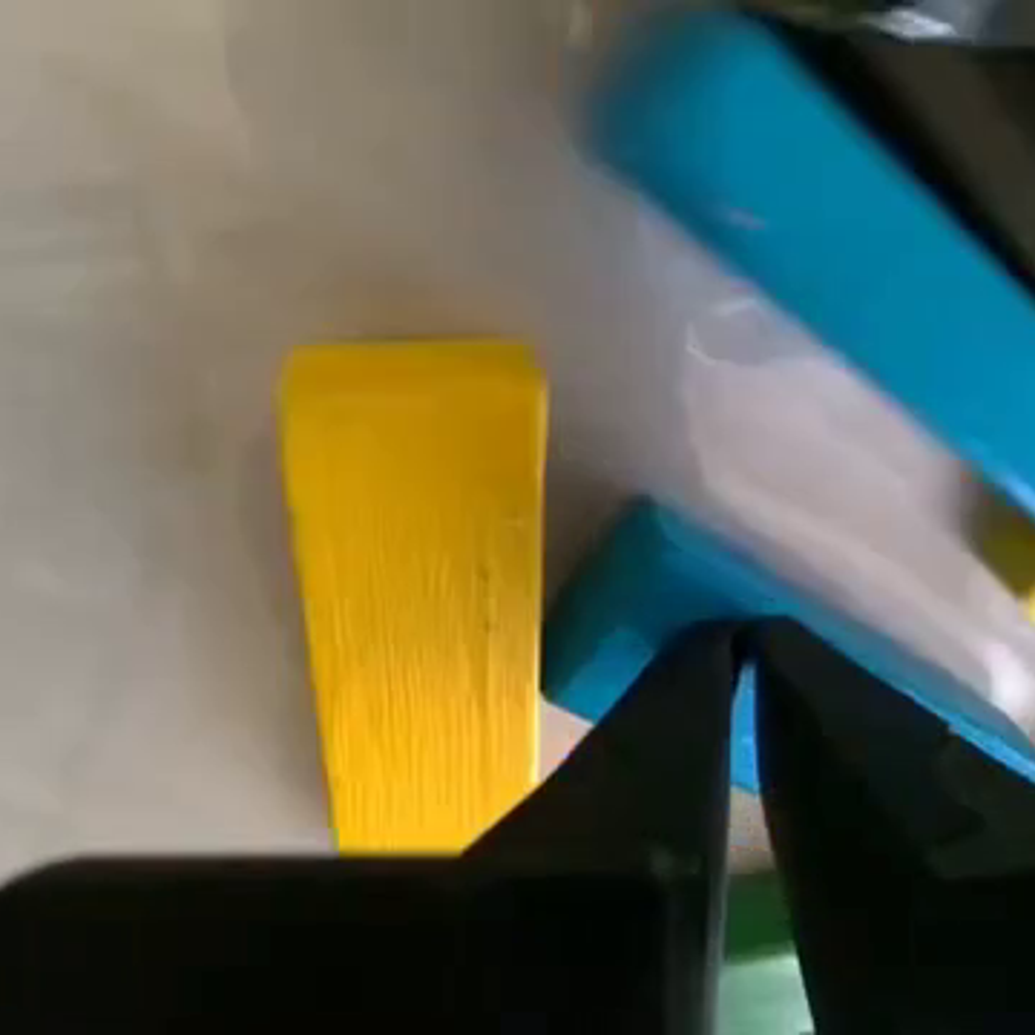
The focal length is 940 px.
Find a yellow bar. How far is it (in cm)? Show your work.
Location: (412, 415)
Opposite edges: (303, 596), (539, 596)
Size in the image = 539 - 303 = 236 px
Real size ≈ 2.3 cm
Distance = focal length × real size / size in the image = 940 × 2.3 / 236 = 9.2 cm
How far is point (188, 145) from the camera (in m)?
0.087
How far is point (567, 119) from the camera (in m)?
0.092
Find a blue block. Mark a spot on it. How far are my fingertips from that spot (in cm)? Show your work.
Where the fingertips would meet: at (728, 679), depth ≈ 10.9 cm
Blue block: at (731, 139), depth ≈ 7.8 cm
Forward = object depth - fingertip depth = 7.8 - 10.9 = -3.1 cm
Right of the fingertips ≈ -0.3 cm
Down from the fingertips ≈ -5.0 cm
Total distance = √(forward² + right² + down²) = √((-3.1)² + (-0.3)² + (-5.0)²) = 5.9 cm
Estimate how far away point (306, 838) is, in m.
0.130
